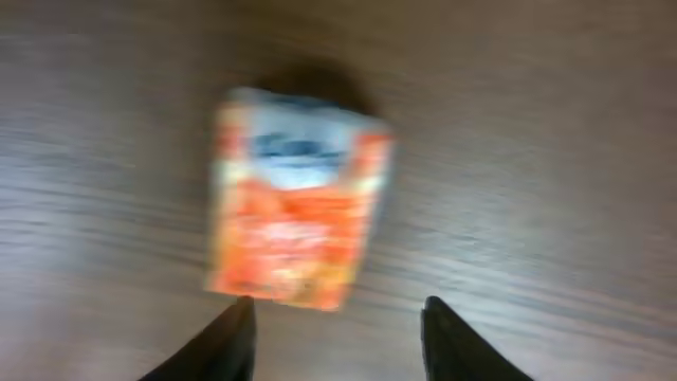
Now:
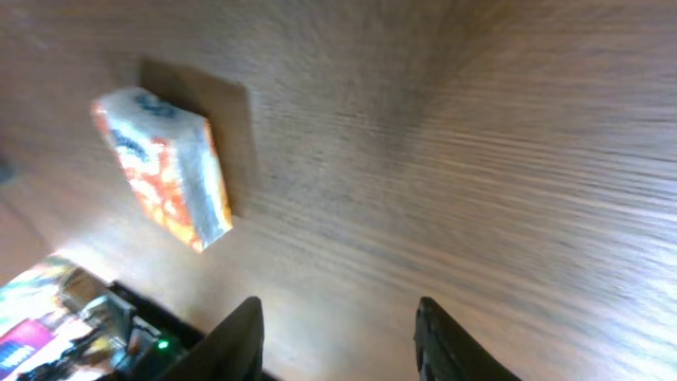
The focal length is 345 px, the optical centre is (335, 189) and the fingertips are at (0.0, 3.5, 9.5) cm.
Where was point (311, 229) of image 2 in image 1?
[468, 289]
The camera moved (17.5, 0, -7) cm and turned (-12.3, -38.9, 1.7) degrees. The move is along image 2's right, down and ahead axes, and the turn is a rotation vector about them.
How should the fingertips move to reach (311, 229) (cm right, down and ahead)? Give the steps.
Same point in image 1: (468, 289)
Lens distortion: small
With the camera's turn undone = (468, 289) rotated by (12.3, 38.9, -1.7) degrees = (909, 245)
Shift in x = 909 - 311 = 598 px
Pixels from centre = 909 - 335 = 574 px
Depth = (focal length * move right - pixels from centre * move ahead) / shift = (345 * 17.5 - 574 * (-7)) / 598 = (6037.5 - (-4018)) / 598 = 10055.5 / 598 = 16.8 cm
Right of the camera = (x - centre x) * depth / focal length = (311 - 335) * 16.8 / 345 = -1.2 cm
Down from the camera = (y - centre y) * depth / focal length = (229 - 189) * 16.8 / 345 = 1.9 cm
Offset = (right, down, depth) - fingertips = (-1.2, 1.9, 16.8) - (0.0, 3.5, 9.5) = (-1.2, -1.6, 7.3) cm
If I closed now, would that point be between the fingertips? no
